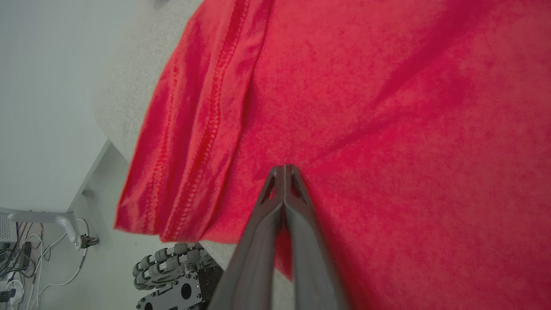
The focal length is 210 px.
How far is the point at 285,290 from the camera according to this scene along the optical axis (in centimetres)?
10.6

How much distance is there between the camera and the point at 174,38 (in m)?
0.229

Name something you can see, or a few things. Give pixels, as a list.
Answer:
- red cloth (387, 107)

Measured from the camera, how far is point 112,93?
0.277 meters

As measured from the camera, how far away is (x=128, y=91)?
254mm

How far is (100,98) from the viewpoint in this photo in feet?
0.960

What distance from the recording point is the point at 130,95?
24.8cm

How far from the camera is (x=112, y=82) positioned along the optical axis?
0.943ft
